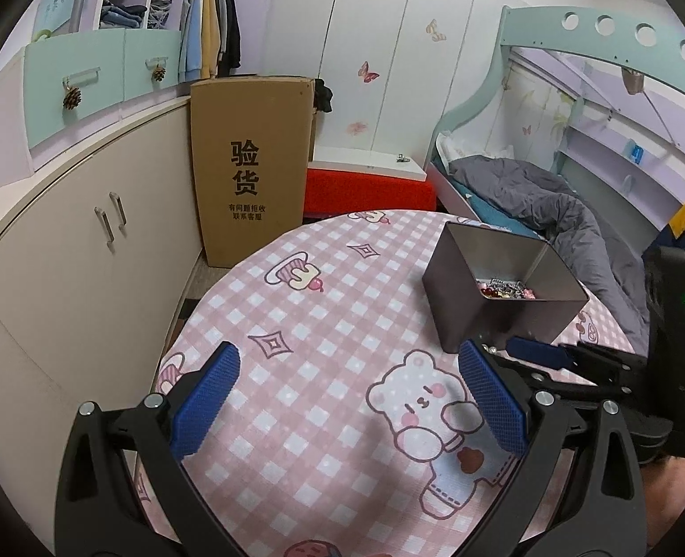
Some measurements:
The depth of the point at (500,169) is 1.27 meters.
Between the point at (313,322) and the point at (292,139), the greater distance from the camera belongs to the point at (292,139).
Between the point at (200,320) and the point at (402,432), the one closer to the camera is the point at (402,432).
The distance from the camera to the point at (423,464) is 0.14 meters.
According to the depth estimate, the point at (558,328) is 0.20 meters from the camera.
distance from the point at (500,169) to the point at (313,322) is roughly 1.54 meters
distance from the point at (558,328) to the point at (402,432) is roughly 0.18 meters
